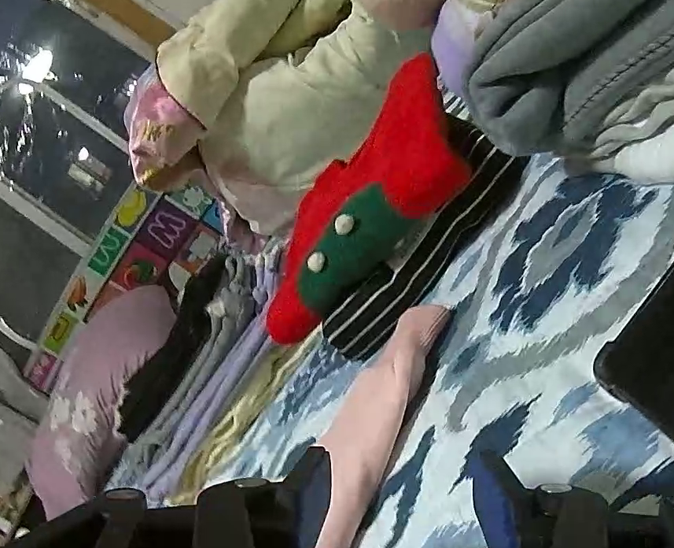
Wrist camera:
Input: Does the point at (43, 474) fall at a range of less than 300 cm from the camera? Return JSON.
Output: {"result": true}
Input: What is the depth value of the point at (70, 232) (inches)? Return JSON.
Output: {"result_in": 73.5}
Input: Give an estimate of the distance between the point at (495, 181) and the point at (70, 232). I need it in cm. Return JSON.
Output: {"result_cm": 180.8}
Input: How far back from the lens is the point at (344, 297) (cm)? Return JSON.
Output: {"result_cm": 41.2}
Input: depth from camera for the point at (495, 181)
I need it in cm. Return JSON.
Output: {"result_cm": 37.8}
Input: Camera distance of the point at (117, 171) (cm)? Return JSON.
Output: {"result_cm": 181.9}
